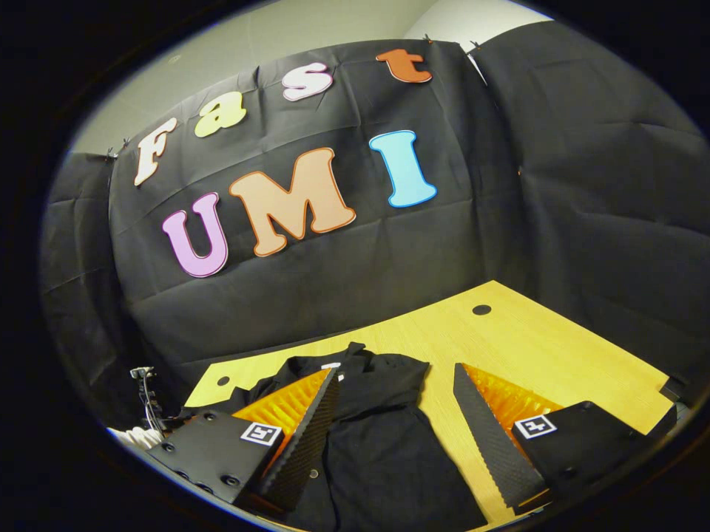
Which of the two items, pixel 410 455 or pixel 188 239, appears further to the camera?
pixel 188 239

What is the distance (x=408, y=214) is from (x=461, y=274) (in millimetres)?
294

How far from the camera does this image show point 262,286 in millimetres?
783

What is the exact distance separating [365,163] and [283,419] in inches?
30.58

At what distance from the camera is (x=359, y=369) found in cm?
45.5

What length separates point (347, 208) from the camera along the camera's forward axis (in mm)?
743

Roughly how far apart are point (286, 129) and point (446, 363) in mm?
900

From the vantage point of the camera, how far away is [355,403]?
1.138 feet

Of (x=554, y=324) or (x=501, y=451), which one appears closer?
(x=501, y=451)

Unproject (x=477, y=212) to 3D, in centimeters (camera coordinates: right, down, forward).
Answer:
(40.8, -21.9, 74.0)

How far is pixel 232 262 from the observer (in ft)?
2.511

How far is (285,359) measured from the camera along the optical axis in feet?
2.150

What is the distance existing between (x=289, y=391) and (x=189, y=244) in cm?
87.2

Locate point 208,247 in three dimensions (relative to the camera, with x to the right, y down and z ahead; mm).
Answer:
(-526, -87, 754)

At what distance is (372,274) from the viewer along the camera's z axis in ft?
2.566

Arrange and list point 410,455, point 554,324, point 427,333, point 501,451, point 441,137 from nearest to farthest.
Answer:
point 501,451 → point 410,455 → point 554,324 → point 427,333 → point 441,137

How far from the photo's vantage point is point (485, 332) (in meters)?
0.476

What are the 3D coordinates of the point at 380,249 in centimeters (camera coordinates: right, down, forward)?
(8.0, -6.2, 76.8)

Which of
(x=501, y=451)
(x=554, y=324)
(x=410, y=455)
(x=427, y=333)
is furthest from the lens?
(x=427, y=333)

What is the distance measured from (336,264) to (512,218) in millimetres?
661

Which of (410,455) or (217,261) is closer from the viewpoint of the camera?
(410,455)

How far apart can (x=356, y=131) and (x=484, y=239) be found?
23.64 inches

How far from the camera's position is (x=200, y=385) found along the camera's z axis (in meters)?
0.587
